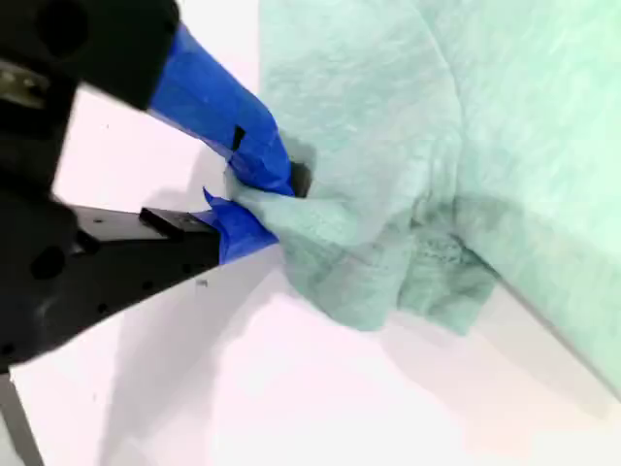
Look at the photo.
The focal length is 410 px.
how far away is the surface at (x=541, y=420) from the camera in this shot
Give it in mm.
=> 90 mm
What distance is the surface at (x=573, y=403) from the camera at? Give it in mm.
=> 88 mm
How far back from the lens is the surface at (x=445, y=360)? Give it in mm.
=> 102 mm
